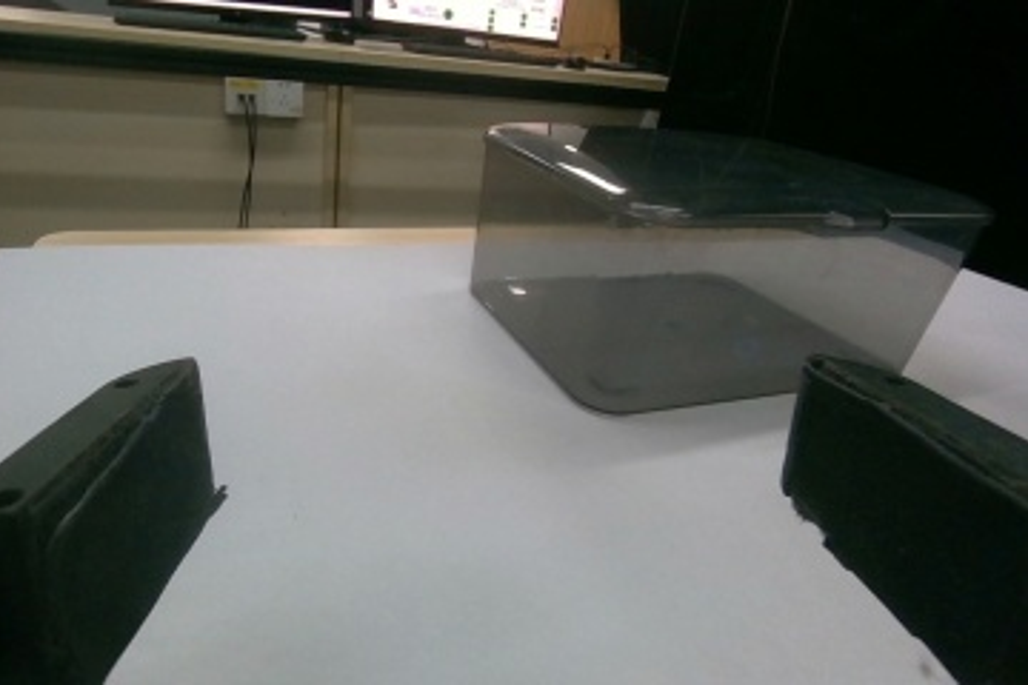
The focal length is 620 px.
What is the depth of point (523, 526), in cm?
22.5
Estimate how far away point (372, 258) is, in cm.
44.2
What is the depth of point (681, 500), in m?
0.247
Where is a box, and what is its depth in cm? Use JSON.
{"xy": [718, 272], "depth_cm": 26.9}
